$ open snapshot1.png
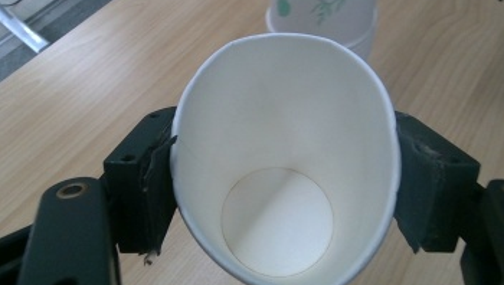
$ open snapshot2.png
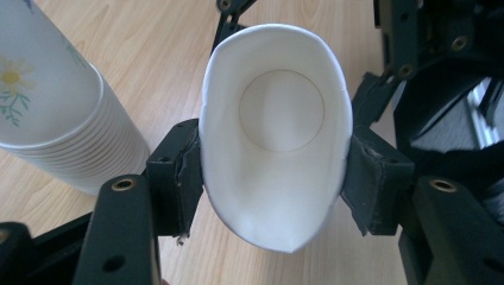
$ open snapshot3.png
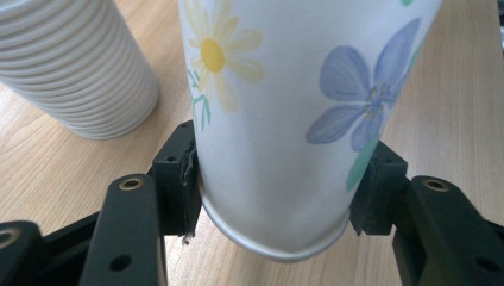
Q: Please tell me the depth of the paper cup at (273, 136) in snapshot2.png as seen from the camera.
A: Roughly 12.7 cm
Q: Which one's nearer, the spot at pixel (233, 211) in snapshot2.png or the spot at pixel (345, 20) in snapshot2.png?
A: The spot at pixel (233, 211) in snapshot2.png
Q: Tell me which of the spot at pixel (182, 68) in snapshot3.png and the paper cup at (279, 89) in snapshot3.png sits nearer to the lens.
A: The paper cup at (279, 89) in snapshot3.png
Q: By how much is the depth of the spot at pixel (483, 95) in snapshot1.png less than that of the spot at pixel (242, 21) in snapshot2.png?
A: 7.9 cm
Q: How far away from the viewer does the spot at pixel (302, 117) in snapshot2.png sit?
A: Roughly 12.0 cm
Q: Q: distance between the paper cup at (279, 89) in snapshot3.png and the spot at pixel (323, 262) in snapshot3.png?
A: Roughly 12.9 cm
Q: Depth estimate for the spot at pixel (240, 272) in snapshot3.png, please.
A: Roughly 14.4 cm
